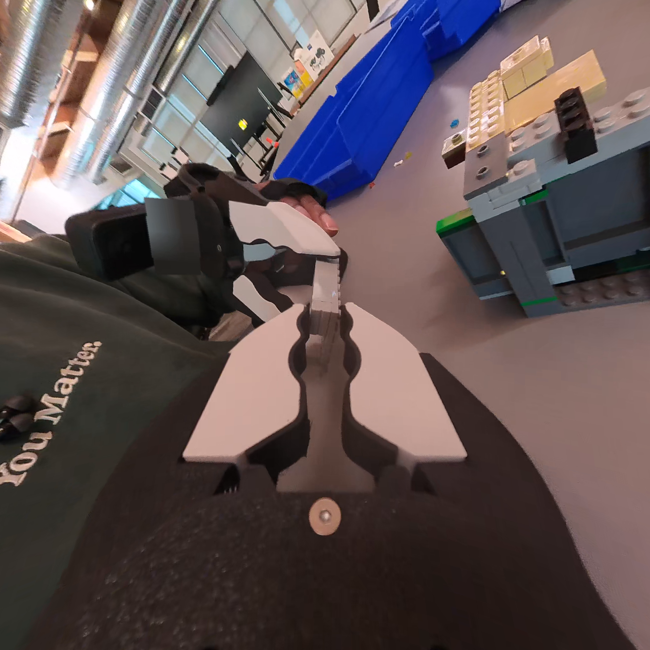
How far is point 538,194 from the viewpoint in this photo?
11.7 cm

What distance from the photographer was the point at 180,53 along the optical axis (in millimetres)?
4850

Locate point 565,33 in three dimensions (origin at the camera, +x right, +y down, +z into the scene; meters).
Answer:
(0.258, -0.313, 0.293)

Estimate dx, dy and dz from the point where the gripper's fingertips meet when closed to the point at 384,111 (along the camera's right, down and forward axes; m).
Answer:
(0.093, -0.327, 0.286)

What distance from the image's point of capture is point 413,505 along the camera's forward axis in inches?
2.00

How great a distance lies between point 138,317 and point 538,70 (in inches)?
15.34

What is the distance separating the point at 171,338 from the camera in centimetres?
32.5

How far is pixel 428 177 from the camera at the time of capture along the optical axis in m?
0.330

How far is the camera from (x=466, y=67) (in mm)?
424

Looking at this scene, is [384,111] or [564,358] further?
[384,111]

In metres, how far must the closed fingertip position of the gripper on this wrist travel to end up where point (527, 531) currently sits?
0.111

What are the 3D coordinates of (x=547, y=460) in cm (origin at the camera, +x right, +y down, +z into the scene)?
(10.2, 6.2, 12.5)

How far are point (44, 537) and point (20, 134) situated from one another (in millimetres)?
4557

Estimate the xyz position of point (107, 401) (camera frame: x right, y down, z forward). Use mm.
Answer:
(-183, 64, 229)

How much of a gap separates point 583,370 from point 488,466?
116 millimetres

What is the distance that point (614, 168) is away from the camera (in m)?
0.114

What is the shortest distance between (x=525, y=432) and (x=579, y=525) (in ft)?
0.125

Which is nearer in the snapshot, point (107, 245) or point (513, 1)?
point (107, 245)

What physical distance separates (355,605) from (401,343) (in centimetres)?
7.3

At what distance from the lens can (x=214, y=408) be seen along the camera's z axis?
74 millimetres

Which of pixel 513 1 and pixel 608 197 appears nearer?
pixel 608 197

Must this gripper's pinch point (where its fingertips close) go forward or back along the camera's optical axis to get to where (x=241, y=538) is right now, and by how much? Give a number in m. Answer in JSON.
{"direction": "back", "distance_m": 0.097}

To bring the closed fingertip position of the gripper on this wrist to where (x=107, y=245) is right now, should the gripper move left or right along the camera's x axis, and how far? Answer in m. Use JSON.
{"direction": "left", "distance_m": 0.142}

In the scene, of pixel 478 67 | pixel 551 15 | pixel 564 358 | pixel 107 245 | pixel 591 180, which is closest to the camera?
pixel 591 180

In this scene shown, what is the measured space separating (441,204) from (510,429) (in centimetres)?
23.0

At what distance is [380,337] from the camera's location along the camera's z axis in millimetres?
103

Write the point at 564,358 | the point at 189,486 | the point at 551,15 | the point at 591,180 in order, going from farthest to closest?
the point at 551,15 > the point at 564,358 > the point at 591,180 > the point at 189,486
